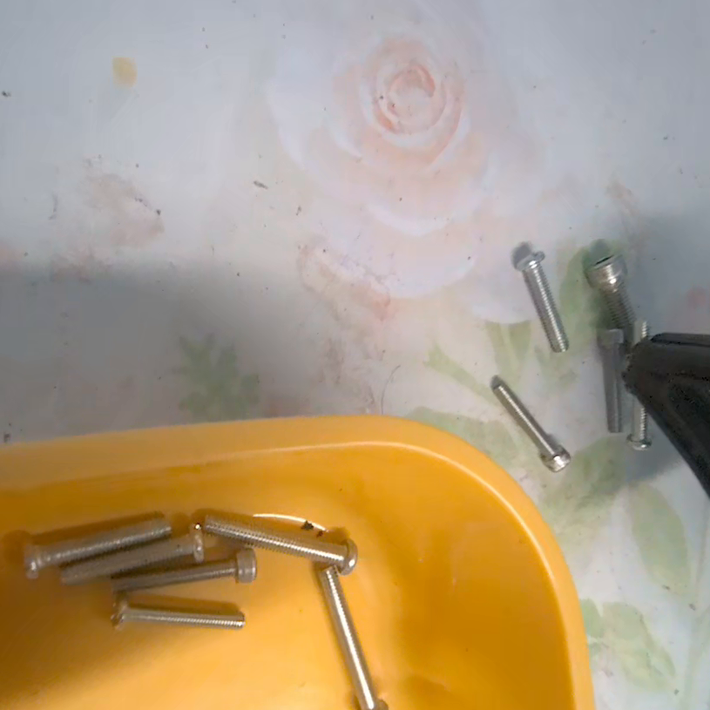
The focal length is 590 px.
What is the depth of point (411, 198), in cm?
18.5
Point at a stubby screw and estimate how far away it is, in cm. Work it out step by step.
Pixel: (235, 569)
Opposite edges: (120, 594), (256, 563)
Size in the image = sqrt((256 - 120)^2 + (594 - 563)^2) = 139 px
True size: about 3.4 cm
Distance = focal length * true size / size in the image = 590 * 3.4 / 139 = 14.4 cm
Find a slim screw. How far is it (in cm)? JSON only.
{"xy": [154, 529], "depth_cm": 14.4}
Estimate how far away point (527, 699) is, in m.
0.132
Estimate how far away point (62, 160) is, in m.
0.143
